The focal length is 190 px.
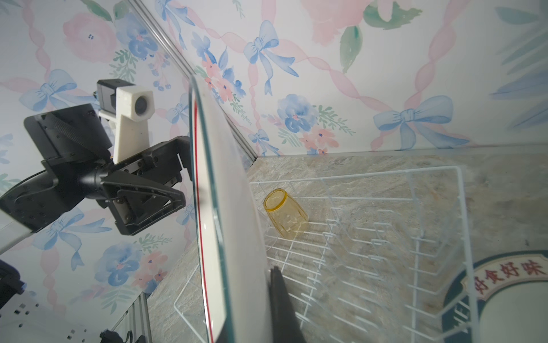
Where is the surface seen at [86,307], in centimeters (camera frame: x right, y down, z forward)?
(-59.4, 44.0, 66.0)

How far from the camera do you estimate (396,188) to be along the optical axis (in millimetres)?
407

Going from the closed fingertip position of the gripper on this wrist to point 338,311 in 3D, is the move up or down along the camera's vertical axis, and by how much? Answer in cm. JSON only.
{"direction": "down", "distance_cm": 17.0}

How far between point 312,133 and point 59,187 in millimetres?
606

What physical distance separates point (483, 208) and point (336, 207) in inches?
9.29

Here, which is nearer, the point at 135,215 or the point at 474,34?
the point at 135,215

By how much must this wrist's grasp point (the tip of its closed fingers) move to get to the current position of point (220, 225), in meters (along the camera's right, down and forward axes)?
(-0.013, -0.033, -0.027)

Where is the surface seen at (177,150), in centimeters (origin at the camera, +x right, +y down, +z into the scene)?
(-12.3, -2.9, 29.0)

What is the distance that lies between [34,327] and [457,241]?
764mm

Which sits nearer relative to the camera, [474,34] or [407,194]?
[474,34]

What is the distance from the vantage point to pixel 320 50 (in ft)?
1.46

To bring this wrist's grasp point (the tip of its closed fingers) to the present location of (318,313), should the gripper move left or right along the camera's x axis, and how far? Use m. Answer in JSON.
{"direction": "right", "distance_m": 0.106}

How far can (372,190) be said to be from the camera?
0.44 metres

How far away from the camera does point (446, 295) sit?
0.23 meters

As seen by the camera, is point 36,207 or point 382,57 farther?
point 382,57

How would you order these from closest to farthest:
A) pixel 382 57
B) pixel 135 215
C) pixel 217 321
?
pixel 217 321 → pixel 135 215 → pixel 382 57

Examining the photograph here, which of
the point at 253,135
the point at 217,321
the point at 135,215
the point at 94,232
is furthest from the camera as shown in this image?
the point at 253,135

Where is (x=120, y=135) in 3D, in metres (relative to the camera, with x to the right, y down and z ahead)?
(-0.158, -0.039, 0.219)

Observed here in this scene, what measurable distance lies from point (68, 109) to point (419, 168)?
57.7cm

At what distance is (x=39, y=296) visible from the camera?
0.59 m

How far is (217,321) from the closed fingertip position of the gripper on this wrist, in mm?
91

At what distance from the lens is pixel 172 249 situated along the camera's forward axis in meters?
0.81

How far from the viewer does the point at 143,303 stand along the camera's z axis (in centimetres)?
69.2

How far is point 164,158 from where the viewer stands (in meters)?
0.27

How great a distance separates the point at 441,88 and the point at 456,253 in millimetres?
273

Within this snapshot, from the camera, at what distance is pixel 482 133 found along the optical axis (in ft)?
1.19

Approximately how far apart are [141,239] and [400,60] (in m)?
0.93
